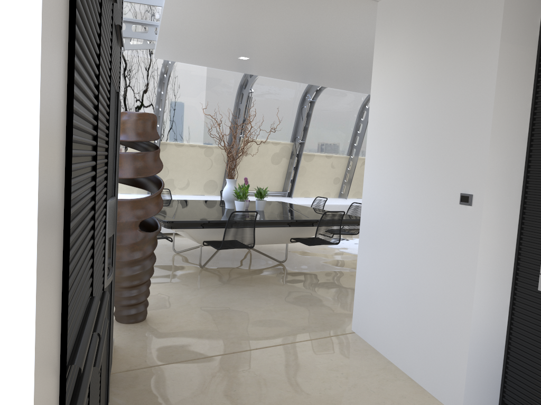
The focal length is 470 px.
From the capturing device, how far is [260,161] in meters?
9.80

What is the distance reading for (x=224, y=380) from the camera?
124 inches

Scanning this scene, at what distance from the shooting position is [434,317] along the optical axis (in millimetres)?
3123

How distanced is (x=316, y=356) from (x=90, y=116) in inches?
112

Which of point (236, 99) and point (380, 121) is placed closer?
point (380, 121)

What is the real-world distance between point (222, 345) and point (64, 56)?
3.20 metres

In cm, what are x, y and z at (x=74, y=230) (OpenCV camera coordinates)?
(-45, 6, 107)

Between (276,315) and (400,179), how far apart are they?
1854 mm

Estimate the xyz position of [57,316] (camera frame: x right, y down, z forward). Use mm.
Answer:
(-398, 213, 874)

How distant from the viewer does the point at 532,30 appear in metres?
2.71

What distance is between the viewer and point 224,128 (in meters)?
9.19

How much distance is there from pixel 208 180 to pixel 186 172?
0.51 metres

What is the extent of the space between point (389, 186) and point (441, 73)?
967 millimetres

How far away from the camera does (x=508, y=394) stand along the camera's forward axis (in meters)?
2.86

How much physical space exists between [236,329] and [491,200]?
2367mm

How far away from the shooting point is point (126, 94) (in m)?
8.08

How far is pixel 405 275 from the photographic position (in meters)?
3.47

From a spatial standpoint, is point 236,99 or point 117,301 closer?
point 117,301

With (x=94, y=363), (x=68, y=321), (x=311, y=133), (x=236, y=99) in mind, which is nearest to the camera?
(x=68, y=321)

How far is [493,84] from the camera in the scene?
2686 millimetres

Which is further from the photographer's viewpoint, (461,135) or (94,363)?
(461,135)

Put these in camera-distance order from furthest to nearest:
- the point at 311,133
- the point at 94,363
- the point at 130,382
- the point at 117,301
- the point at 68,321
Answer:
1. the point at 311,133
2. the point at 117,301
3. the point at 130,382
4. the point at 94,363
5. the point at 68,321

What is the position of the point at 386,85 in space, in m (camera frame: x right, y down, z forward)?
(0.95, -0.96, 3.82)
